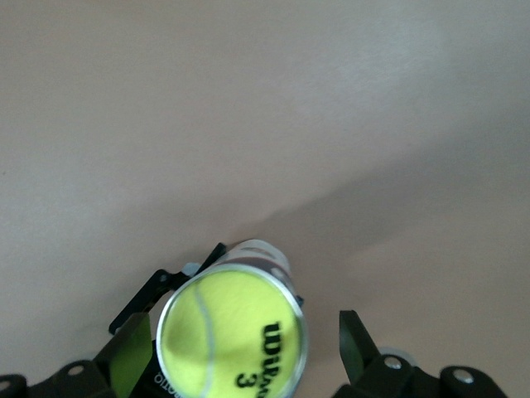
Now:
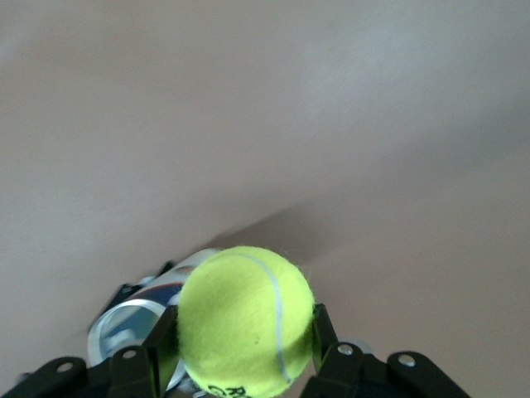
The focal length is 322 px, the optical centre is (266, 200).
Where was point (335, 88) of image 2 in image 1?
[424, 53]
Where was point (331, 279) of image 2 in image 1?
[399, 281]
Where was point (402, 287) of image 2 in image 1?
[478, 292]
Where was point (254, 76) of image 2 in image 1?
[330, 32]
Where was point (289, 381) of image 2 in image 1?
moved
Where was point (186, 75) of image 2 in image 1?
[247, 24]
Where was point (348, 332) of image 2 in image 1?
[412, 343]
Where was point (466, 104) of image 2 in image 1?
out of view
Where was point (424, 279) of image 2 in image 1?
[504, 284]
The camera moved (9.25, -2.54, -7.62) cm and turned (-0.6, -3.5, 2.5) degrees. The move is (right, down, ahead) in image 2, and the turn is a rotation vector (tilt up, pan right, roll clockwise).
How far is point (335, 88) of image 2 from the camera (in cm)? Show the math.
Same point in image 1: (424, 53)
Lens distortion: small
Corrected for the turn = (424, 53) rotated by (0.6, 3.5, -2.5) degrees = (443, 37)
Parallax in x = 443 - 335 = 108 px
Pixels from centre = 443 - 266 = 177 px
Depth = (focal length * move right - pixels from centre * move ahead) / parallax = (322 * 9.25 - 177 * (-7.62)) / 108 = (2978.5 - (-1348.74)) / 108 = 4327.24 / 108 = 40.1 cm
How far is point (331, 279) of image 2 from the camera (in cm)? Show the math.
Same point in image 1: (399, 281)
Lens distortion: small
Corrected for the turn = (399, 281) rotated by (0.6, 3.5, -2.5) degrees = (426, 273)
Parallax in x = 426 - 331 = 95 px
Pixels from centre = 426 - 266 = 160 px
Depth = (focal length * move right - pixels from centre * move ahead) / parallax = (322 * 9.25 - 160 * (-7.62)) / 95 = (2978.5 - (-1219.2)) / 95 = 4197.7 / 95 = 44.2 cm
